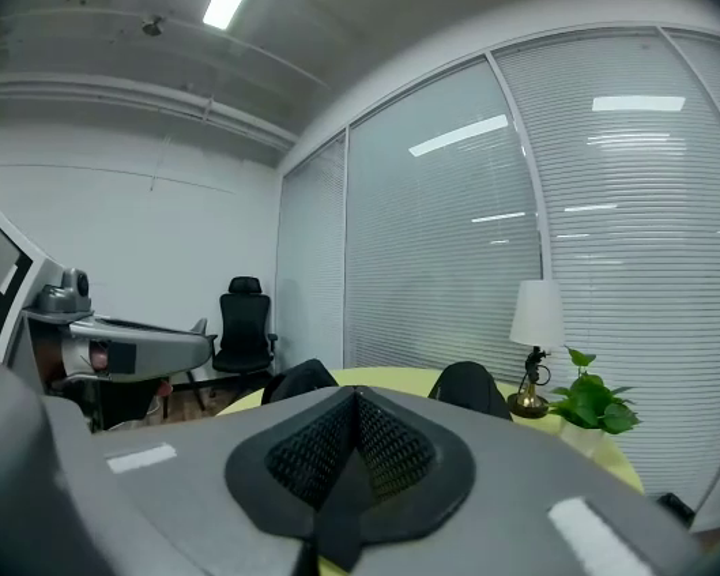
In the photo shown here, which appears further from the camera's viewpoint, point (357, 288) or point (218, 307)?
point (218, 307)

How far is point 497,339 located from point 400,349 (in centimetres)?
47.7

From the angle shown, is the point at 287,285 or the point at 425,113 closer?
the point at 425,113

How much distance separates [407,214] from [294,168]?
1.567 m

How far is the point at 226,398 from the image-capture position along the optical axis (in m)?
1.583

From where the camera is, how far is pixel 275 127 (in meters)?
1.725

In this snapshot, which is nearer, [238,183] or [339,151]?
[339,151]

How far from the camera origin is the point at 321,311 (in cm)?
151.4

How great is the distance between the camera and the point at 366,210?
1.239 m

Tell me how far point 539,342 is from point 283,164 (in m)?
2.737

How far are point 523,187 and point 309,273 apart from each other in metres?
1.492

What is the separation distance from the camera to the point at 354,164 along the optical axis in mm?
1332

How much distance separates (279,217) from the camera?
6.957 feet

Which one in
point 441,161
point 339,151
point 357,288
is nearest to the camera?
point 441,161

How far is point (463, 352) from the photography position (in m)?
0.829

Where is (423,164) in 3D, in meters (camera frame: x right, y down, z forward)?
(0.346, -0.662, 0.970)

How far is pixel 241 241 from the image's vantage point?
1.996 meters

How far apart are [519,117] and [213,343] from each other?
255.0 cm

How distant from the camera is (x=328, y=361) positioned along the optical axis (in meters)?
1.444

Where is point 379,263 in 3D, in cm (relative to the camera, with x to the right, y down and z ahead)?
(10.9, -14.0, 116.4)

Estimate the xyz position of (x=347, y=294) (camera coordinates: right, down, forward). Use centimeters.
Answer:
(-8.0, 4.5, 133.3)

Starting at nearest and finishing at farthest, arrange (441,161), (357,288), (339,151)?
(441,161), (357,288), (339,151)

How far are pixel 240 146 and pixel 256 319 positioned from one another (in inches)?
80.89
